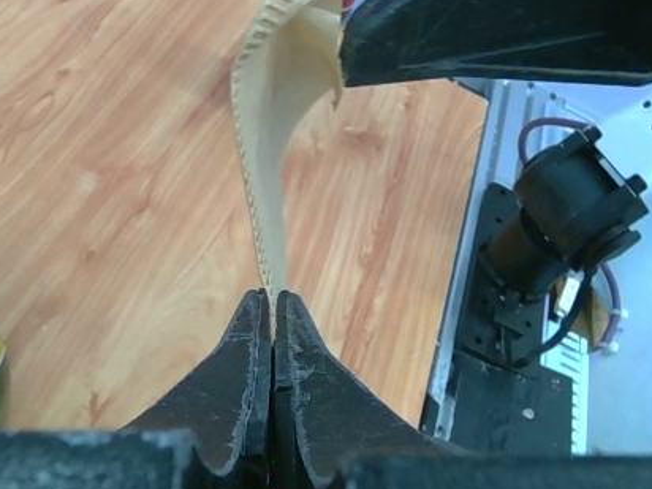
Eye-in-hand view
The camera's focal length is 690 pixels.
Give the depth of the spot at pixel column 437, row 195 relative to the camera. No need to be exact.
0.64 m
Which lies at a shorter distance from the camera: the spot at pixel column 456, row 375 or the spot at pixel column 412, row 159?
the spot at pixel column 456, row 375
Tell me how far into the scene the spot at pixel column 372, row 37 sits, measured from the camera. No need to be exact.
0.13 m
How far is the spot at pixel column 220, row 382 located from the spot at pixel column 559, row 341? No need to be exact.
0.48 m
